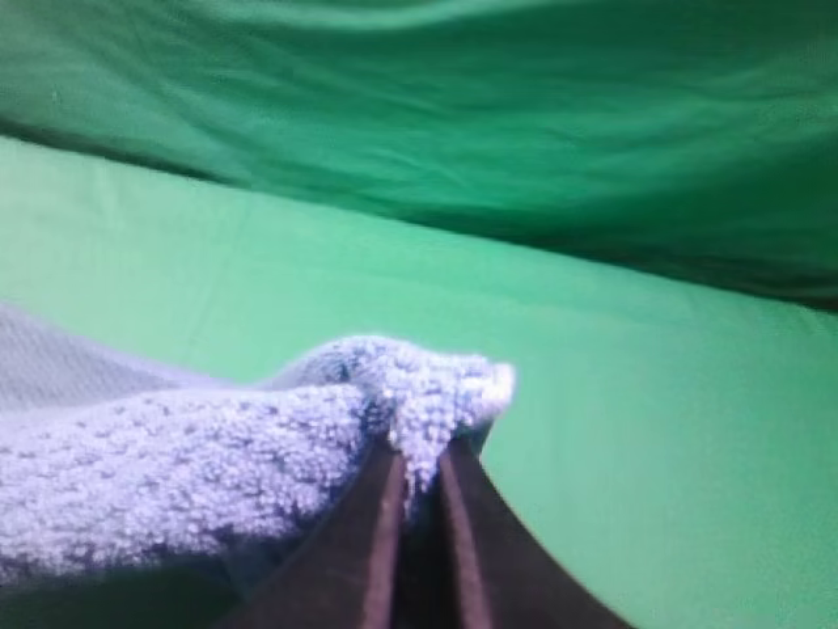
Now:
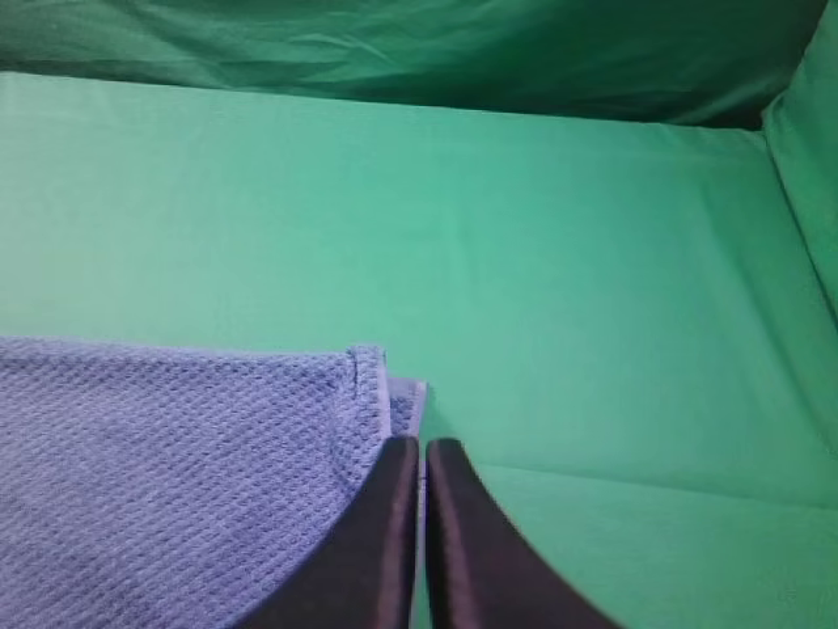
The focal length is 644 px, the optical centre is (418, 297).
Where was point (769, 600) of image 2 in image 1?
out of view
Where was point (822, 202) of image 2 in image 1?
out of view
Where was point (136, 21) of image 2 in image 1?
[158, 103]
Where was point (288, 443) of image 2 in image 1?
out of view
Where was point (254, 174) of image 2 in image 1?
[294, 335]
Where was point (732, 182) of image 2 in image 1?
out of view
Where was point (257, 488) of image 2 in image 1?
out of view
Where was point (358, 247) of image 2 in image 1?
hidden
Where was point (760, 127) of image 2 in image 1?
out of view
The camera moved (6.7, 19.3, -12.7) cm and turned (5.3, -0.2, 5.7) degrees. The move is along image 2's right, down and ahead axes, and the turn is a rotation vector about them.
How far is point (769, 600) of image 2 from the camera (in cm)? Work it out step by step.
Match in image 1: out of view, so can't triangulate
Depth by eye ≈ 38.8 cm
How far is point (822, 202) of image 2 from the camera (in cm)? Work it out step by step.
Match in image 1: out of view, so can't triangulate
Depth by eye ≈ 52.4 cm
